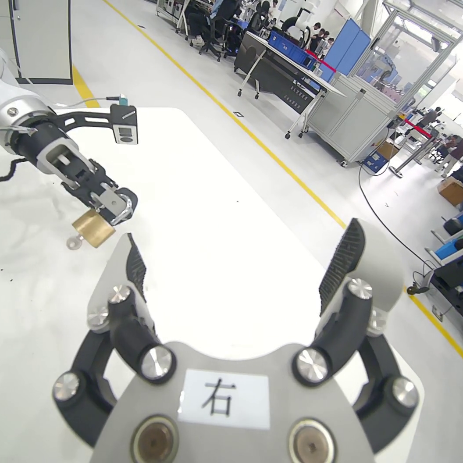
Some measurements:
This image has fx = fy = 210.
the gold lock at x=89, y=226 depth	10 inches
